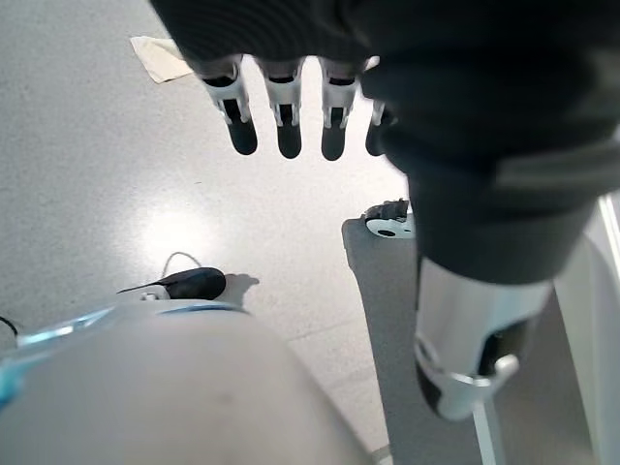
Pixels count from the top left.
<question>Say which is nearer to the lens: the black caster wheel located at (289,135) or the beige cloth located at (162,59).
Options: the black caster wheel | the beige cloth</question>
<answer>the black caster wheel</answer>
